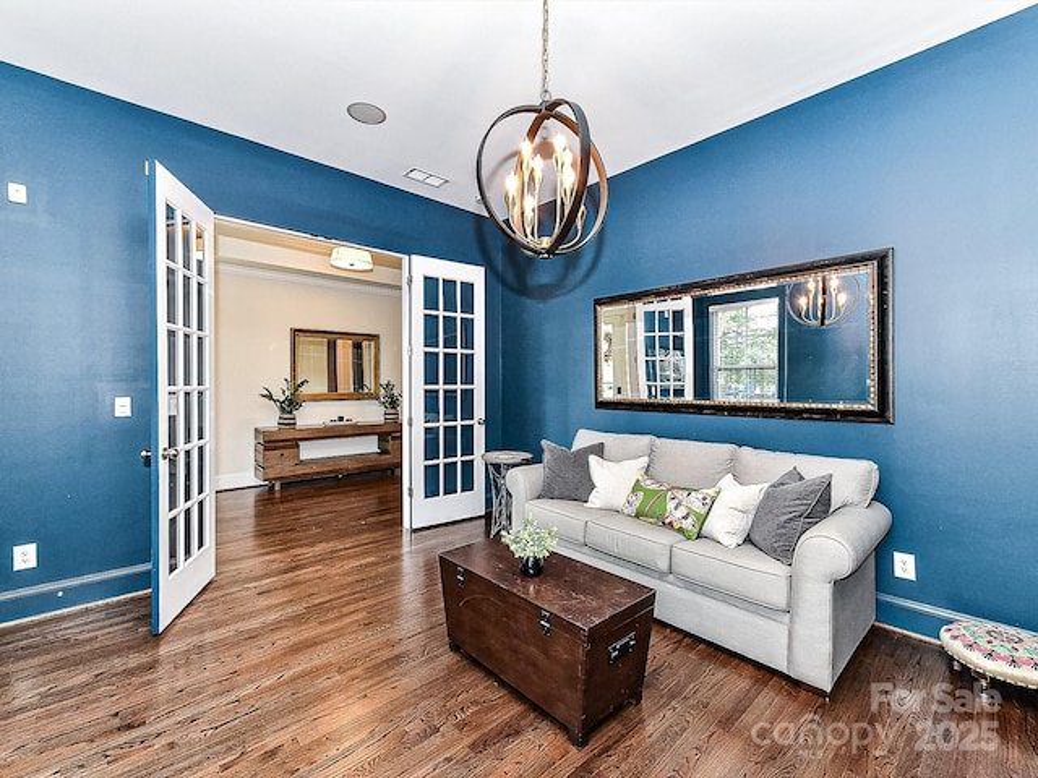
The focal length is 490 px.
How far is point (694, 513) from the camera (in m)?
2.705
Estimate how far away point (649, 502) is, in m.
2.955
